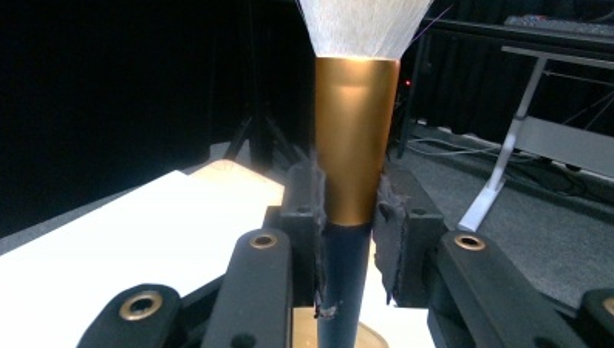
Input: how much deeper in the frame is the spot at 611,211 than the gold ferrule at 354,136
Answer in cm.
Output: 139.7 cm
Input: Is the spot at 214,16 at less than 65 cm from the camera?
Output: no
Input: Depth estimate for the spot at 269,88, please. Answer in cm.
Output: 165.9 cm
Input: The spot at 495,138 — depth, in cm?
Output: 190.2 cm
Input: How far does the spot at 228,187 lie from the point of view of this shot, in cm?
Output: 55.2 cm
Input: Judging from the image, how far is the spot at 48,129 from the gold ferrule at 354,136, in cm?
Output: 109.2 cm
